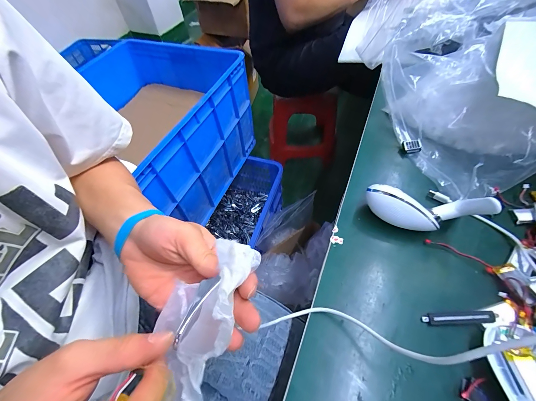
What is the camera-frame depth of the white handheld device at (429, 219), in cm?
27.8
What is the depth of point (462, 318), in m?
0.231
